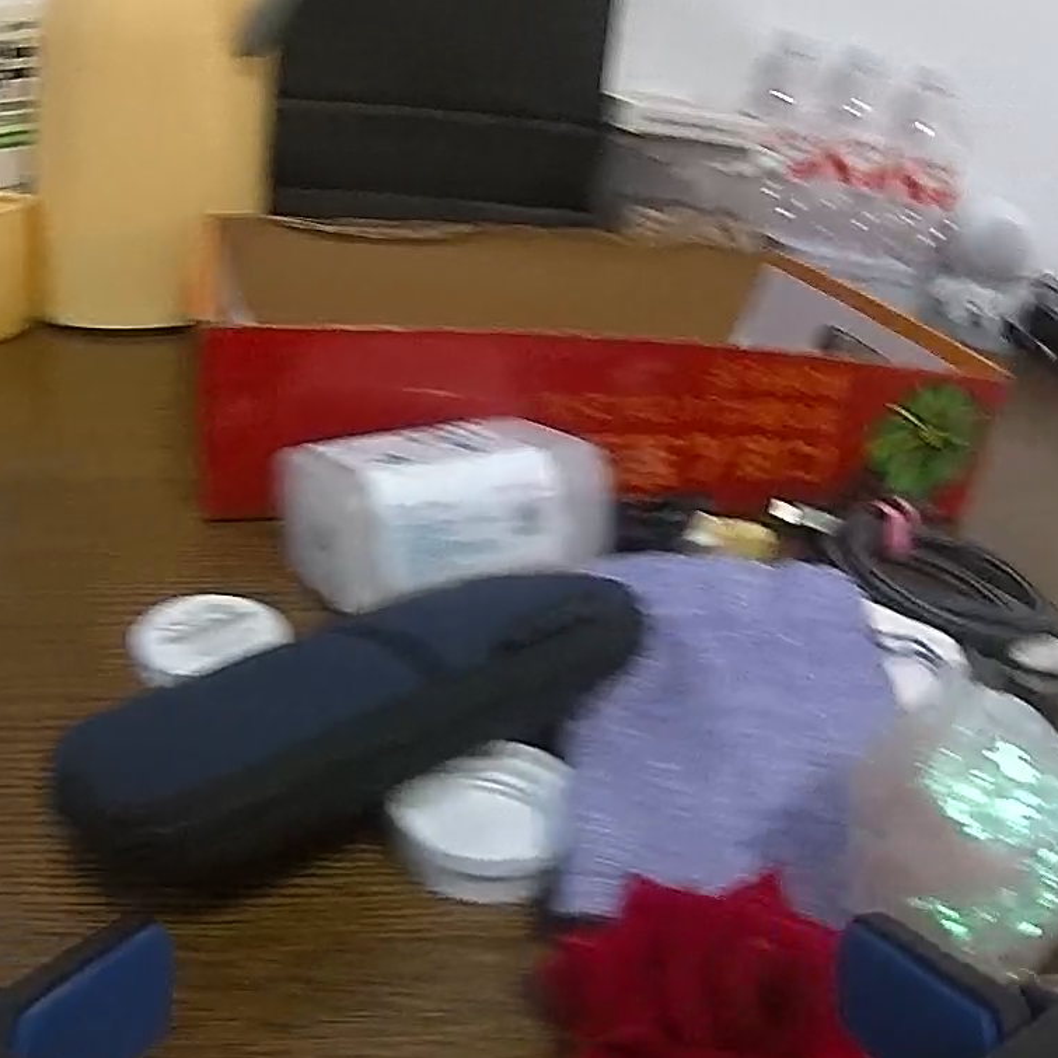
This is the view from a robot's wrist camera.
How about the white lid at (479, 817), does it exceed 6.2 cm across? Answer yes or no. no
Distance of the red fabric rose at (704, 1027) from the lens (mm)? 164
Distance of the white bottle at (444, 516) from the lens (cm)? 29.1
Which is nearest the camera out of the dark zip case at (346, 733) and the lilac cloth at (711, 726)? dark zip case
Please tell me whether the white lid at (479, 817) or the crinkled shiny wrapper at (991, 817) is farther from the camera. white lid
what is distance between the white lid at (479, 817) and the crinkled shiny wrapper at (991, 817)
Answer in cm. 10.3
